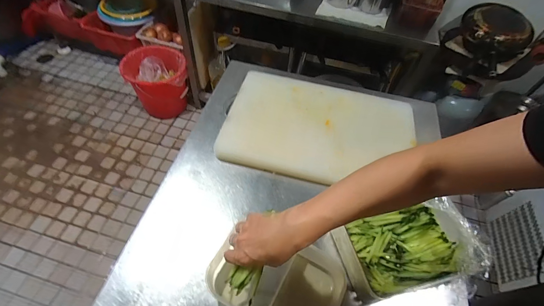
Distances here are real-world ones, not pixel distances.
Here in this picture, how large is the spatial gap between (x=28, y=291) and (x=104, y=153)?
0.66 meters

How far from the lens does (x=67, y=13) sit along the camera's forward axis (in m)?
1.68

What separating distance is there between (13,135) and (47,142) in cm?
17.8

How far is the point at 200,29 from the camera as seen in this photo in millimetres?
1414

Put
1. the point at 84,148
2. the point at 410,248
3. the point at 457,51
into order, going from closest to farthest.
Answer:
the point at 410,248 < the point at 457,51 < the point at 84,148

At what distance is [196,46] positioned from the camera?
4.818ft

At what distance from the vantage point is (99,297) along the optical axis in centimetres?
43.2

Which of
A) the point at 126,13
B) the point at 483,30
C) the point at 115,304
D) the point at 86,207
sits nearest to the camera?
the point at 115,304

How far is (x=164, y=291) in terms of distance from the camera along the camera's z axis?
446mm

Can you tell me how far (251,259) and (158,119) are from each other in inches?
57.24

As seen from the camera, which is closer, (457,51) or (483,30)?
(483,30)

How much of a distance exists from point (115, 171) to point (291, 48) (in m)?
1.13

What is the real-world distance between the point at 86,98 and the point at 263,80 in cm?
144.7

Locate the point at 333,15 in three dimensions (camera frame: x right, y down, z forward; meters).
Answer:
(0.237, -0.528, 1.057)

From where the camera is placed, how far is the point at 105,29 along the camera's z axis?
1616mm

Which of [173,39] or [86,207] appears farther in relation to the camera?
[173,39]

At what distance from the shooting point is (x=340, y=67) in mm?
1497

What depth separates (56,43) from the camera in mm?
1875

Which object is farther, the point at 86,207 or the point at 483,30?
the point at 86,207

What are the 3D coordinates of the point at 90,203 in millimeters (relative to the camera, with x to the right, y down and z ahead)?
(-846, 236, 1285)

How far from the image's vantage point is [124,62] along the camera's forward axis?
4.686 ft

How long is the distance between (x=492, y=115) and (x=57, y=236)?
88.11 inches

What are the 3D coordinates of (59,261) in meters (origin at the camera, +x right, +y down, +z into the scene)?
(-0.873, 0.446, 1.133)
